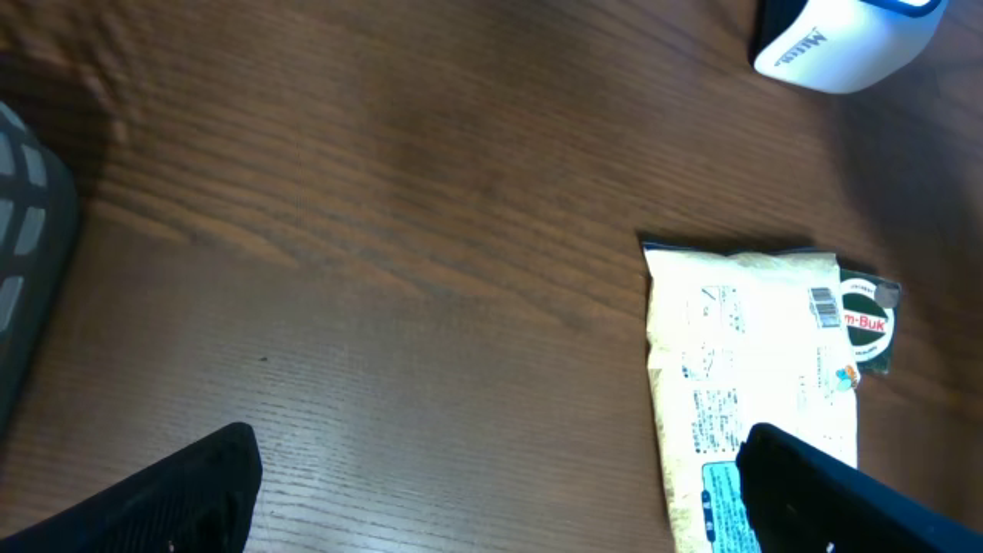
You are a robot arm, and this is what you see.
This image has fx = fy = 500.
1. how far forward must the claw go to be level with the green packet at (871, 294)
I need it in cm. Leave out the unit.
22.1
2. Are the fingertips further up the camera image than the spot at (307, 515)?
yes
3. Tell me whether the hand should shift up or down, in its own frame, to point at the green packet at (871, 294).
down
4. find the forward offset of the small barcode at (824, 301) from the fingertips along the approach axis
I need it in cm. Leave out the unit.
19.1
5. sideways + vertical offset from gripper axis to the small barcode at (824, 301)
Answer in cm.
19.8 right; 7.2 down
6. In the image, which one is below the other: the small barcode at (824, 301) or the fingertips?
the fingertips
